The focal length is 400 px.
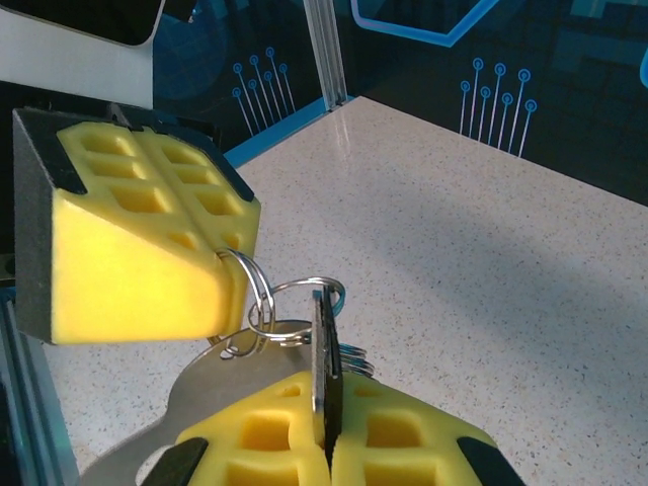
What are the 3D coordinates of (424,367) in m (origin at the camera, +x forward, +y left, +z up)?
(0.417, -0.105, -0.127)

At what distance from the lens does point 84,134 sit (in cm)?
9.8

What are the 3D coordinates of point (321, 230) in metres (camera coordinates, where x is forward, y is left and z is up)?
(0.584, 0.006, 0.024)

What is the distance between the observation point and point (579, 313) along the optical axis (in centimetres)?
42.4

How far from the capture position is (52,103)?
116 millimetres

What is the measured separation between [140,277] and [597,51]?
56.6cm

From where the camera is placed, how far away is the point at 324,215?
0.605 m

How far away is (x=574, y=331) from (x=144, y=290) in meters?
0.453

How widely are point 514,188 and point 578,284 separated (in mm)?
174

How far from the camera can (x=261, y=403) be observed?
7.5cm

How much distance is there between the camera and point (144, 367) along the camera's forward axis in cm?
47.9

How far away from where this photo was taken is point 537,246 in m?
0.493

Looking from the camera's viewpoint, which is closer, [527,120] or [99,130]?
[99,130]

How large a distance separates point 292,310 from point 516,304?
0.865 ft

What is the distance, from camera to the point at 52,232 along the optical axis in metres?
0.078

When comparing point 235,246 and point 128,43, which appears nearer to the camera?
point 235,246

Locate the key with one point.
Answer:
(324, 335)

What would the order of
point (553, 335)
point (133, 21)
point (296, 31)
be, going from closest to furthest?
1. point (133, 21)
2. point (553, 335)
3. point (296, 31)
